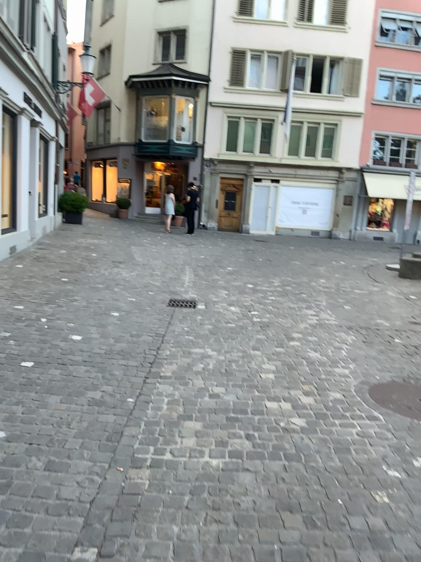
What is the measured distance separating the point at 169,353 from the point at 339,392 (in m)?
1.46

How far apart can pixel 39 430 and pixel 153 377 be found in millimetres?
1036

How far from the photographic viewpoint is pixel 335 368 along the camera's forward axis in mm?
3883

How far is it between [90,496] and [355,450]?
4.76 ft

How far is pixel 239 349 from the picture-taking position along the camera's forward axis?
4.27 m

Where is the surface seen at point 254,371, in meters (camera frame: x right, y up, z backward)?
(0.36, -0.77, -3.75)

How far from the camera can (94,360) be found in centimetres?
371

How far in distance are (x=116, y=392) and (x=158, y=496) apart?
1134 mm

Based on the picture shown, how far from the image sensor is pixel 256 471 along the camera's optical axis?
2350 millimetres

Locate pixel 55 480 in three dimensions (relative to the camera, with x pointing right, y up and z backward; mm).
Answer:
(-715, -949, -2162)

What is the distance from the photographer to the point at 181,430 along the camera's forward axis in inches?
107

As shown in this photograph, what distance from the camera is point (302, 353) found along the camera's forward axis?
4223mm

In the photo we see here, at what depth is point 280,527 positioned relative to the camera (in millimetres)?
1944

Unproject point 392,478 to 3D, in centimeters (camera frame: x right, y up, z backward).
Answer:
(92, -102, -235)

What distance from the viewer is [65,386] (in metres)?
3.18

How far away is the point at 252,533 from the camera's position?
190 centimetres

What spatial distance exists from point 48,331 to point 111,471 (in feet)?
7.51
